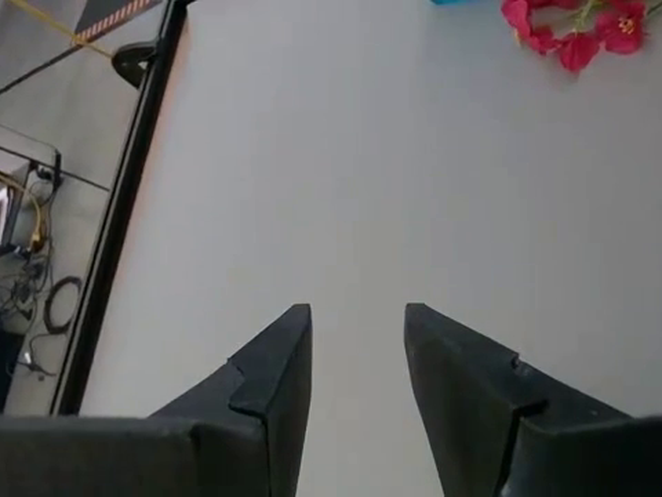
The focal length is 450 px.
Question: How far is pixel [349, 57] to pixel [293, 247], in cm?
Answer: 16.4 centimetres.

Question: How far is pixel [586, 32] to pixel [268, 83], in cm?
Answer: 25.2 centimetres.

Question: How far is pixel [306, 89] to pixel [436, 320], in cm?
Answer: 32.1 centimetres.

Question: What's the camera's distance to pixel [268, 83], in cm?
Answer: 40.4 centimetres.

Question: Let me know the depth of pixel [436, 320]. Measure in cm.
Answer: 9.2 centimetres.

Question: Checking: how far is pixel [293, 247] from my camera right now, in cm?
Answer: 32.3 centimetres.

